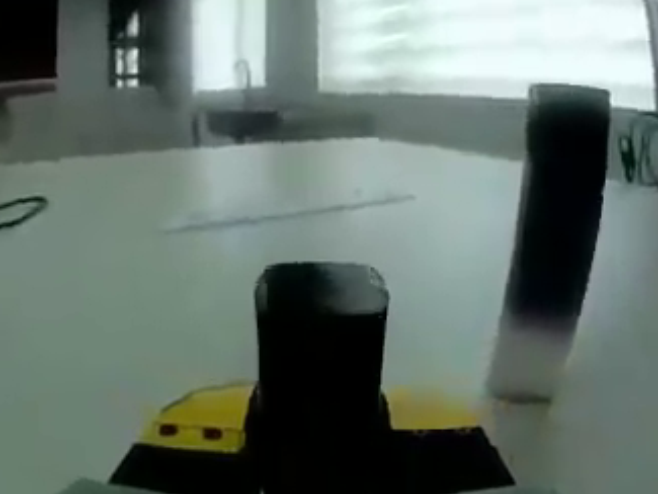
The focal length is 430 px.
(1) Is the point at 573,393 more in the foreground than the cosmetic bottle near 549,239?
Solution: No
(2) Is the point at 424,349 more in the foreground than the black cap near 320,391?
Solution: No
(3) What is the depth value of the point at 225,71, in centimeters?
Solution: 300.9 cm
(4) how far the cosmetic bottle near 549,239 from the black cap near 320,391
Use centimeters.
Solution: 10.0 cm
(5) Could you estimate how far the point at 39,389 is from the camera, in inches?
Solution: 6.0 in
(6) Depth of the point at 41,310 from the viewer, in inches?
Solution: 8.6 in
